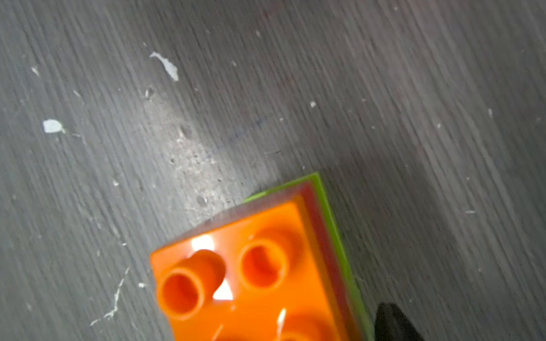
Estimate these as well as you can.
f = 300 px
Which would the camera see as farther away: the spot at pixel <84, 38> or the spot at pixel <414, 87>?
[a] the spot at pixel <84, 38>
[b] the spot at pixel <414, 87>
[a]
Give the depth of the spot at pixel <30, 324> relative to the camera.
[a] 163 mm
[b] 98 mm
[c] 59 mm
[a]
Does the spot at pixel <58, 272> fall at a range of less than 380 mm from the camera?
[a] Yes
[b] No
[a]
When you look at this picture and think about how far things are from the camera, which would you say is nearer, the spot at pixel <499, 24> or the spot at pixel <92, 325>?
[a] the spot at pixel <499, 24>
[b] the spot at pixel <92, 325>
[a]
